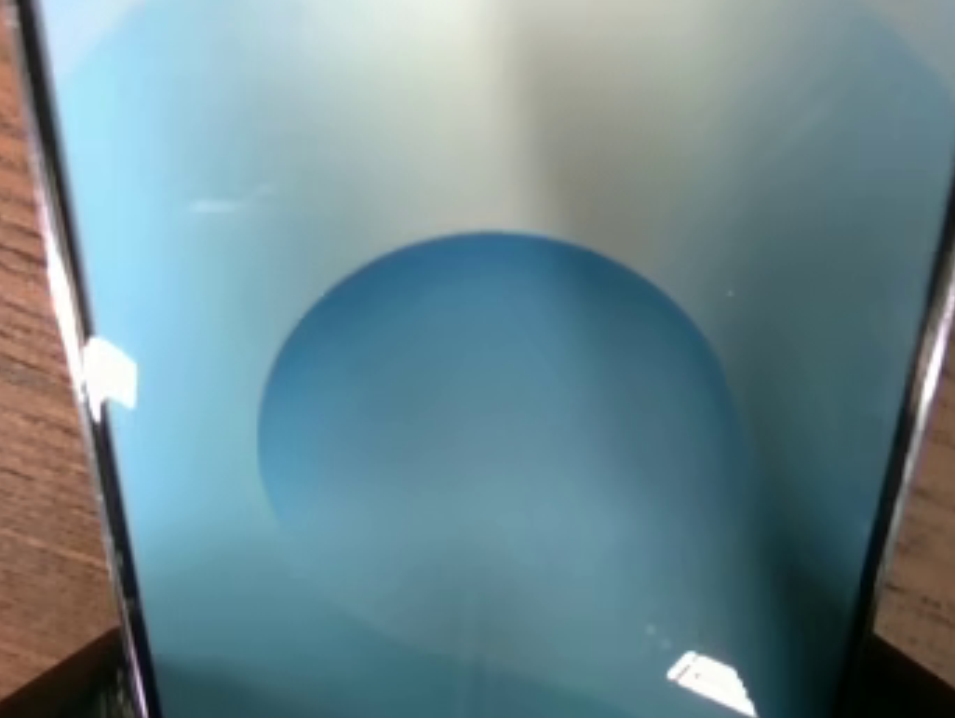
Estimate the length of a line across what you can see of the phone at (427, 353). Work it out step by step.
True size ~ 7.3 cm
Edge pixels: (71, 353), (939, 353)
Size in the image = 939 - 71 = 868 px
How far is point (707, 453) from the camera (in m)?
0.077
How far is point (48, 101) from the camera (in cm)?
6.8
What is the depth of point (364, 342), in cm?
7.4
